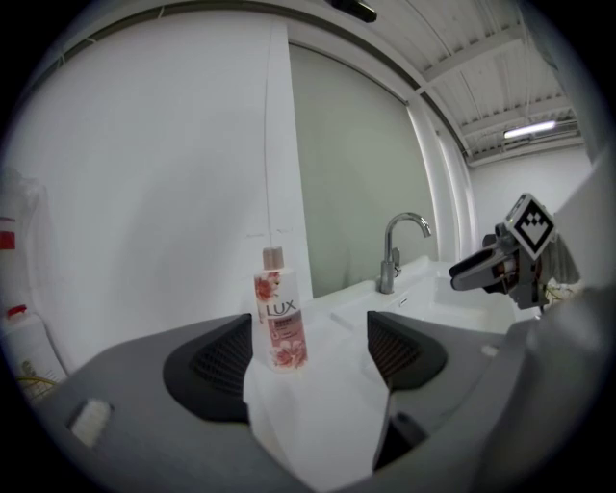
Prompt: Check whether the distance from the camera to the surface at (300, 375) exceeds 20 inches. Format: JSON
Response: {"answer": false}

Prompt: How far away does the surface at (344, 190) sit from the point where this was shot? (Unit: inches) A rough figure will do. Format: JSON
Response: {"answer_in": 25}

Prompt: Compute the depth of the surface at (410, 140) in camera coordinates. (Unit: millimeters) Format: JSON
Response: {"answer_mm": 1070}

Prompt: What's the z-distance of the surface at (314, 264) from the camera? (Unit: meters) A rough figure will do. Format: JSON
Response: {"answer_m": 0.54}

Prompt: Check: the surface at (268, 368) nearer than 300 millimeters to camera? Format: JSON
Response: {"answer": true}

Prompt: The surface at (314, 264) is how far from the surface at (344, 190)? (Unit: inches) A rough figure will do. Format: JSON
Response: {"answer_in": 14}

